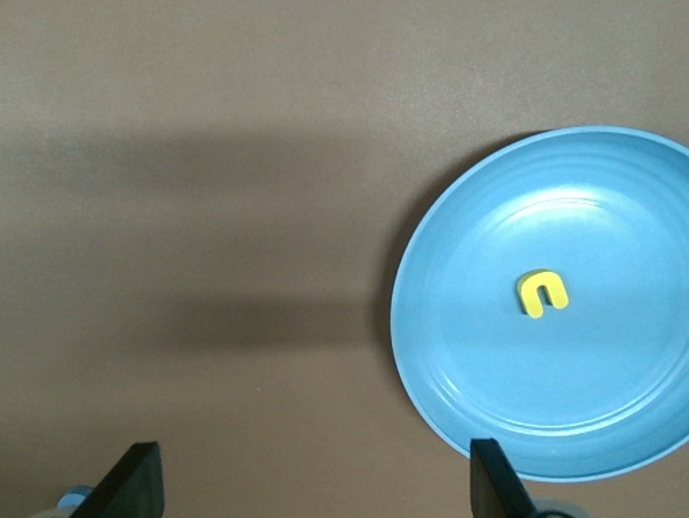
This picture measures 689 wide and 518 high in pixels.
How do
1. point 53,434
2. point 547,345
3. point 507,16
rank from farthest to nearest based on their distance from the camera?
point 53,434
point 547,345
point 507,16

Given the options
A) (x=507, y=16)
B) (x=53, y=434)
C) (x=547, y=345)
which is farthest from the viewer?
(x=53, y=434)

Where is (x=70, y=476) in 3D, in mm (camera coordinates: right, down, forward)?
(-172, 137, 329)

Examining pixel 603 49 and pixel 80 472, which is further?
pixel 80 472

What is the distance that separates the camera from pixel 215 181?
28.7 cm

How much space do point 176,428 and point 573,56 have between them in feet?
1.01

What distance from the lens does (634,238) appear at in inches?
11.09

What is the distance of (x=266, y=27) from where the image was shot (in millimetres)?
269

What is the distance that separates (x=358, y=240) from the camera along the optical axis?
29.2cm

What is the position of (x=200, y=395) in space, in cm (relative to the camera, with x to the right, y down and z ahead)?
(-8.6, 8.2, 31.5)

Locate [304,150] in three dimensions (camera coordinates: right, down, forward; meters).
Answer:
(-0.021, -0.058, 0.282)

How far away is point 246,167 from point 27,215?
127 mm

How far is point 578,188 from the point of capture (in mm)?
276

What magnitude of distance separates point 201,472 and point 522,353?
0.21m

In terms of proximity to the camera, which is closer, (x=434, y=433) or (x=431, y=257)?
(x=431, y=257)

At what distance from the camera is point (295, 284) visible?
298 millimetres

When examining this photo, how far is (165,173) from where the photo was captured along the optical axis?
0.29 m

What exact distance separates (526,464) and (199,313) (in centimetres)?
20.8

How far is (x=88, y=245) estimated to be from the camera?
0.30 meters

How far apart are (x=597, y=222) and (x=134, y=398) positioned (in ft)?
0.94

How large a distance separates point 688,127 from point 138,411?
1.154ft

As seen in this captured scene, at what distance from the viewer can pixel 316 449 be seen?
321 mm
